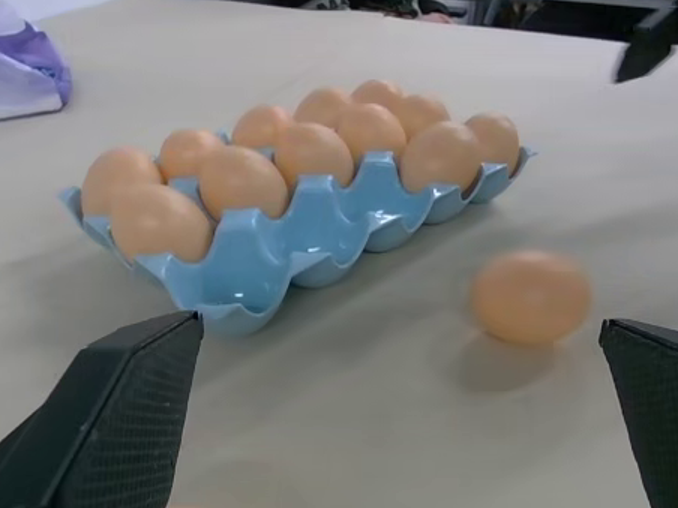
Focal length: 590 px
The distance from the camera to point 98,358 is 3.0 inches.
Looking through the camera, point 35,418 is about 2.6 inches away.
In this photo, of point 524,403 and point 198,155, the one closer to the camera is point 524,403.
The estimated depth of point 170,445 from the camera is 3.4 inches.
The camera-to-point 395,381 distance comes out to 9.0 inches.
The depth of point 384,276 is 11.6 inches.
